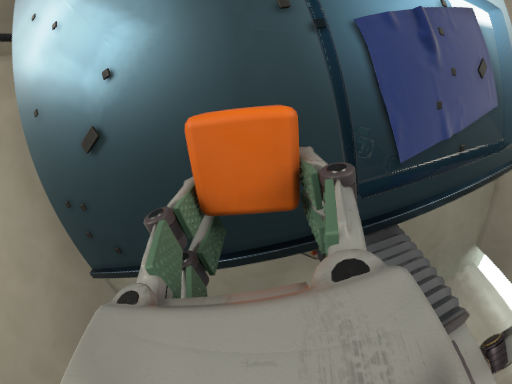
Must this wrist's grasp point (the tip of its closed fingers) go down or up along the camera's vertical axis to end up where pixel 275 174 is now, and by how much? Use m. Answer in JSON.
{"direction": "up", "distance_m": 0.018}

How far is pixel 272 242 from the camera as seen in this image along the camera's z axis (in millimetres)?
398

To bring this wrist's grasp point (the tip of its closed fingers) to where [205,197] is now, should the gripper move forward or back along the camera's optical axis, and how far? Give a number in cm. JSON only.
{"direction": "back", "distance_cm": 2.0}

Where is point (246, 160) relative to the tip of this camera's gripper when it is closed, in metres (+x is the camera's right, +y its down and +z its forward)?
(-0.004, -0.024, -0.029)

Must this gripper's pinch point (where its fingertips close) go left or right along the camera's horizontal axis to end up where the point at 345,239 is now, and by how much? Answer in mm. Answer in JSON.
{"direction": "right", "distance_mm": 25}

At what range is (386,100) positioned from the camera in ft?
0.90

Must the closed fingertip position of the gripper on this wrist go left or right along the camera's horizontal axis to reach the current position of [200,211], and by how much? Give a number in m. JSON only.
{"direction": "left", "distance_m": 0.033}

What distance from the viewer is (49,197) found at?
14.26 inches

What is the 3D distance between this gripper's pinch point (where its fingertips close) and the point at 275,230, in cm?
26.8

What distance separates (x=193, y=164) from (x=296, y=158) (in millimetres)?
53

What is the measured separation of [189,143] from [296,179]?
58 millimetres

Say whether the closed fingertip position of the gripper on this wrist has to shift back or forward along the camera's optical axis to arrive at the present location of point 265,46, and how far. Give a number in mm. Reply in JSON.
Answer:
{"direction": "forward", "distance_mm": 123}

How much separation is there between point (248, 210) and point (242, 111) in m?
0.05

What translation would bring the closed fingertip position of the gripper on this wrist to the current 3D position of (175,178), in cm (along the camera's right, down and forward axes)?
(-14.2, -3.3, 21.3)

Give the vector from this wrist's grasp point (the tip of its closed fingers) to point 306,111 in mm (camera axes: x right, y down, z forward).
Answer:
(78, -133, 165)

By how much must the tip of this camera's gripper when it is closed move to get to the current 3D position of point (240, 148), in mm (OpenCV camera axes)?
(-7, -30, -32)

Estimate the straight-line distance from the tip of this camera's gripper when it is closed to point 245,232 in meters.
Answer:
0.27

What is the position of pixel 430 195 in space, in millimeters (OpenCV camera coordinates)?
(404, 8, 353)

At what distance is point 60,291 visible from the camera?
1097 mm

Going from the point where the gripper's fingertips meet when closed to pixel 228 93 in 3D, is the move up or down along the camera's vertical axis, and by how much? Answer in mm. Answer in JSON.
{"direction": "up", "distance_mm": 158}
